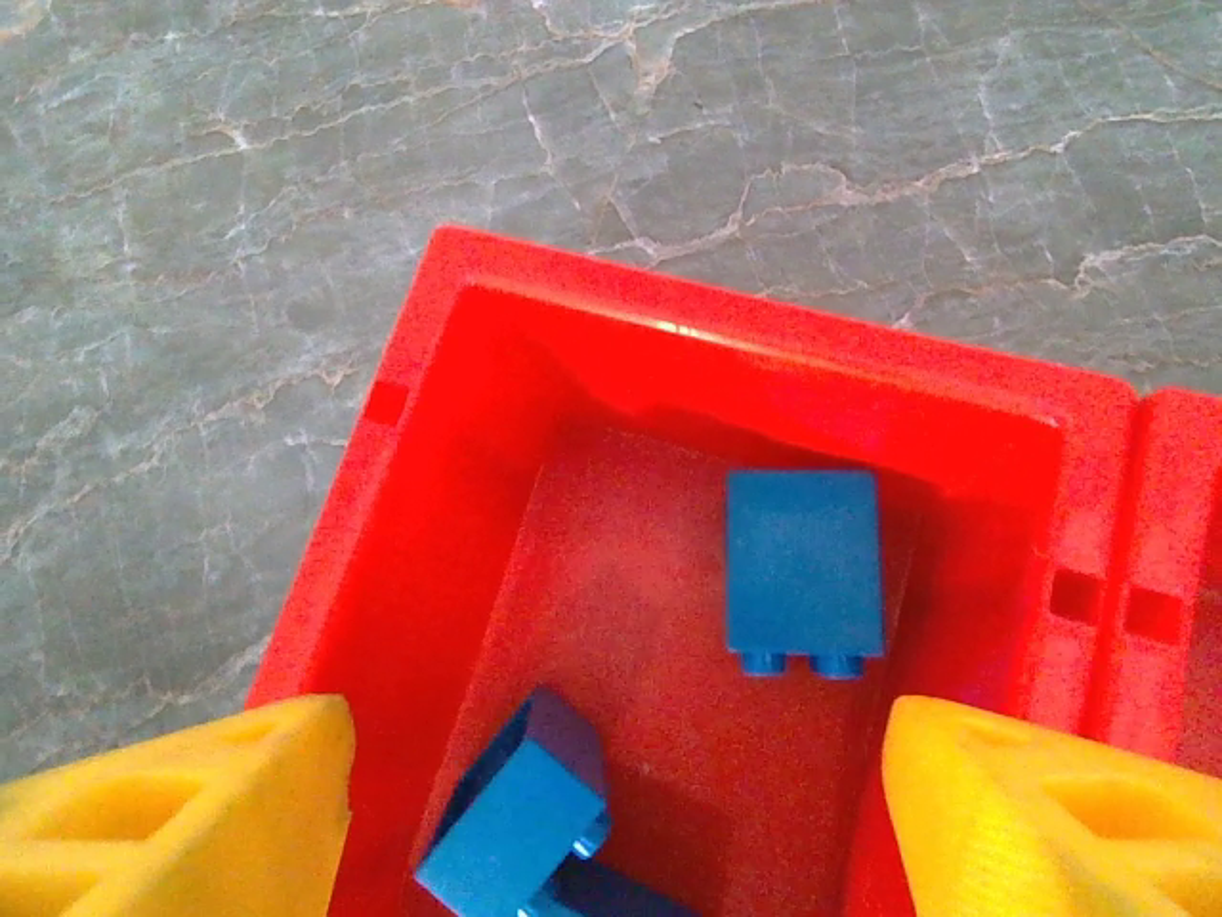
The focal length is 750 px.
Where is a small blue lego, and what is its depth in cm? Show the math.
Pixel: (804, 574)
Opposite edges: (804, 472), (804, 654)
Size in pixels = 654 - 472 = 182 px
Physical size ≈ 3.8 cm
Distance = focal length · physical size / size in pixels = 750 · 3.8 / 182 = 15.7 cm
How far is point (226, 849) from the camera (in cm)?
6.5
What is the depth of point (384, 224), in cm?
23.0
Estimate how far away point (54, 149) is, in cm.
25.5
